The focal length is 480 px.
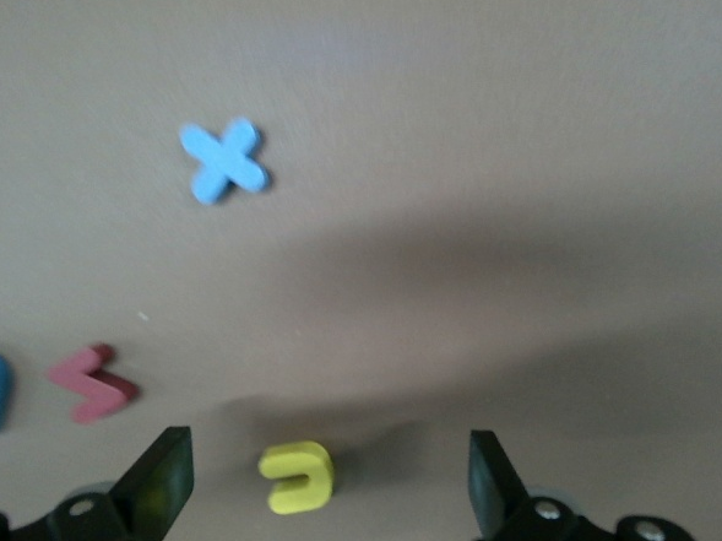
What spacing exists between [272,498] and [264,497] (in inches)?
0.46

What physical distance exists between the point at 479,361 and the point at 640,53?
0.115 m

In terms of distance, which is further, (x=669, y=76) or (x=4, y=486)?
(x=4, y=486)

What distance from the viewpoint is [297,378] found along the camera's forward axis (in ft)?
0.571

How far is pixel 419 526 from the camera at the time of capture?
0.591 feet

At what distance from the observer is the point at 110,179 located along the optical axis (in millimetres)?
167

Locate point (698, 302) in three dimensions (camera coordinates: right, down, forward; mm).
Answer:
(117, 11, 162)

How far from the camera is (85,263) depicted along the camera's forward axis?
0.172 meters

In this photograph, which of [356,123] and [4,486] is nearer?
[356,123]

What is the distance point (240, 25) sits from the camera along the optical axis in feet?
0.514

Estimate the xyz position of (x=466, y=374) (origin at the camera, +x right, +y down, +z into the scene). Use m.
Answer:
(0.038, 0.037, 0.170)

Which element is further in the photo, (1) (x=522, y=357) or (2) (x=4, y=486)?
(2) (x=4, y=486)

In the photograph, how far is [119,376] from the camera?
17.8 cm

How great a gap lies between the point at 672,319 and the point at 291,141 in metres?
0.146

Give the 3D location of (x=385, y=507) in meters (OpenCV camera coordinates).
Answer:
(0.009, 0.090, 0.180)

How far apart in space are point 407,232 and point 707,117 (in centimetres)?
10.5

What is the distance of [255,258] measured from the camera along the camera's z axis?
0.552ft

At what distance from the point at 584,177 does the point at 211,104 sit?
12.8 centimetres

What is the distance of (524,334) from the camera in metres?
0.167

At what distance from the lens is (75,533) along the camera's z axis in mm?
99

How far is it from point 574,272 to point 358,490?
0.369ft
